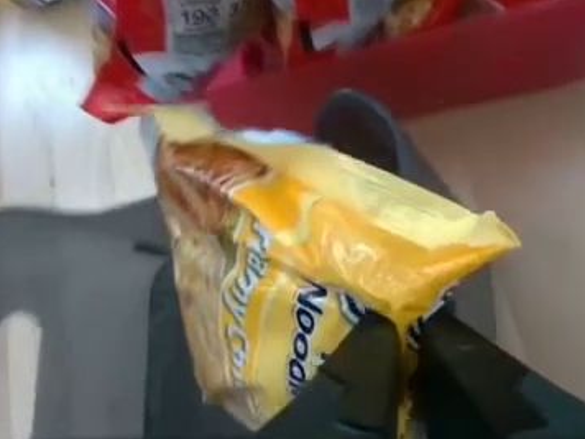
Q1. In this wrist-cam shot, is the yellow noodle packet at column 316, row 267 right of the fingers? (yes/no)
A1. No.

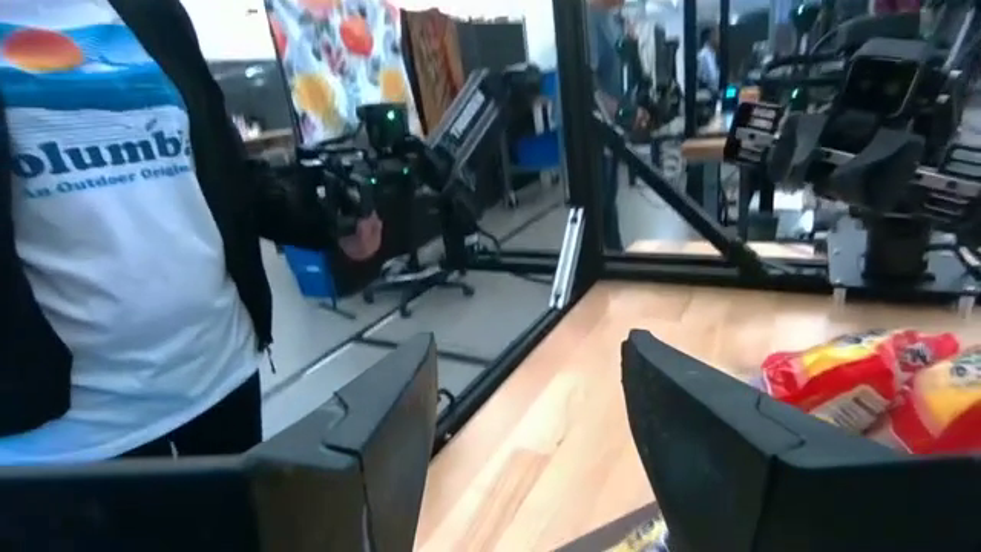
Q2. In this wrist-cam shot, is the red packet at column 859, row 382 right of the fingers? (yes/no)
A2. Yes.

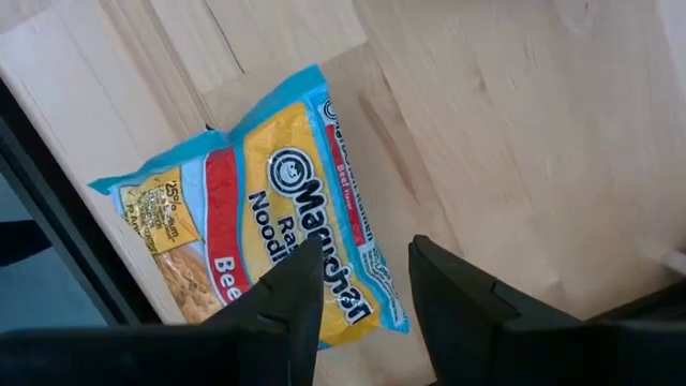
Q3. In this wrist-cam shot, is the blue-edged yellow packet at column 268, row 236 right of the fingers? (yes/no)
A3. No.

